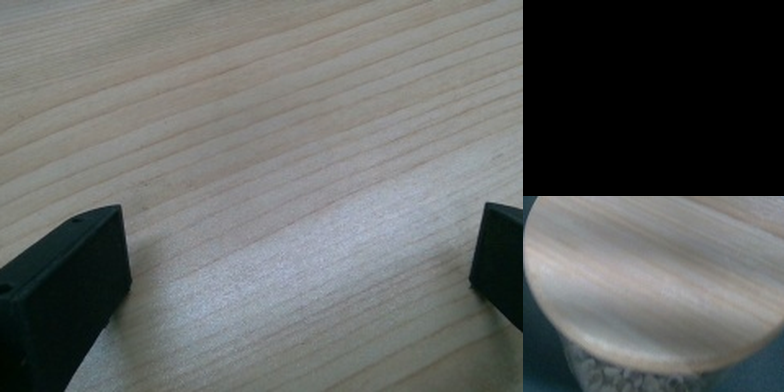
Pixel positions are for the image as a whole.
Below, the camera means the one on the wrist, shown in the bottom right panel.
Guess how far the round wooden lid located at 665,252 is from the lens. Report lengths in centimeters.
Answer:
I'd say 7.7 cm.
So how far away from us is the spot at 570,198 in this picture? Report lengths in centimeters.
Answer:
Estimated at 8.2 cm.
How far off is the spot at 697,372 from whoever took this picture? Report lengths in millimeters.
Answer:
It's roughly 67 mm from the lens.
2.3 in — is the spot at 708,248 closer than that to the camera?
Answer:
No
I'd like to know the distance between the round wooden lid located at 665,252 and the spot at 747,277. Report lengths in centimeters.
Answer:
Approximately 1.8 cm.
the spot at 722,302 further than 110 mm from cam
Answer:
No
